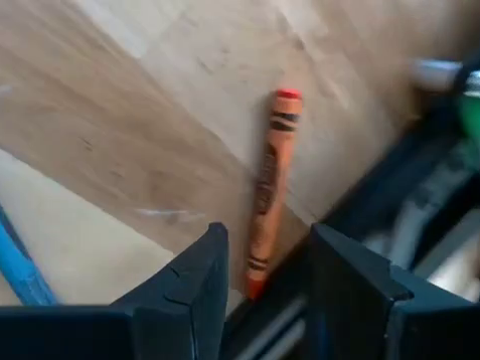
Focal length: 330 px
If the photo were cut vertically halfway between the black frame rail at [369, 217] and the orange-red crayon at [270, 191], would the orange-red crayon at [270, 191] be on the right or left piece?
left
Scanning the photo from left to right, which object comes up first: the orange-red crayon at [270, 191] or the black frame rail at [369, 217]?
the orange-red crayon
